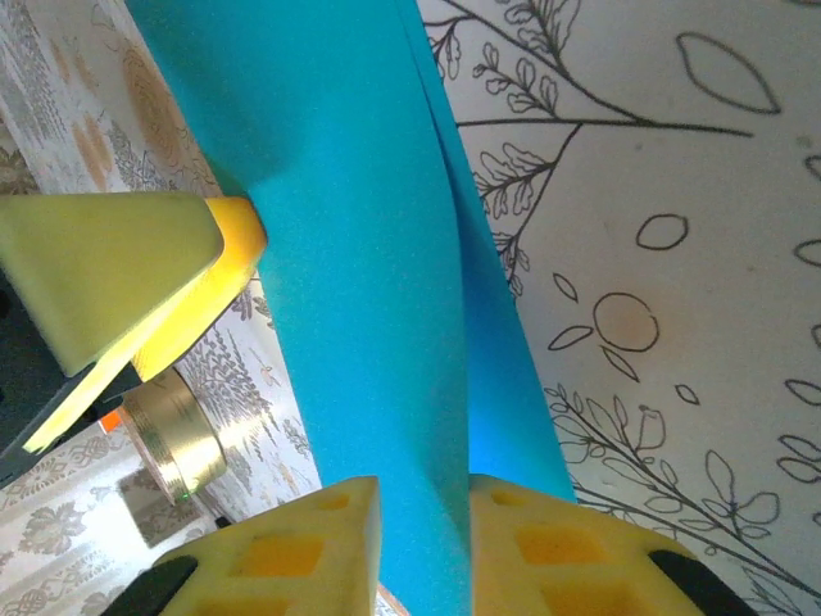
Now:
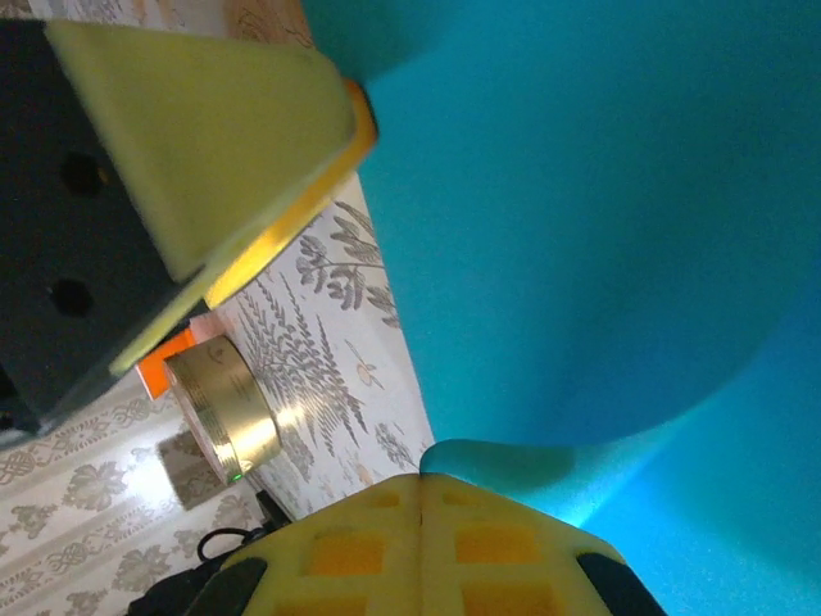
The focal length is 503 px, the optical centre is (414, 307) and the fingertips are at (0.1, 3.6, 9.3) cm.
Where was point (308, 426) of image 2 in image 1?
[242, 438]
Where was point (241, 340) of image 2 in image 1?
[181, 364]
